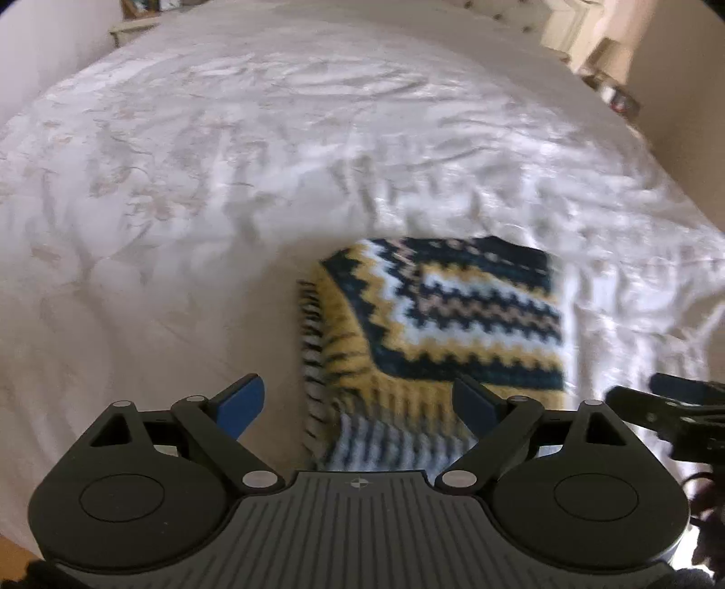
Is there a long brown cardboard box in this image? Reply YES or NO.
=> NO
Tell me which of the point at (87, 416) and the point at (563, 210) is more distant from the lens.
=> The point at (563, 210)
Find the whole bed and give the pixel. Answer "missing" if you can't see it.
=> (226, 181)
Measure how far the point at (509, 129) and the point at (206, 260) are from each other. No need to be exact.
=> 55 cm
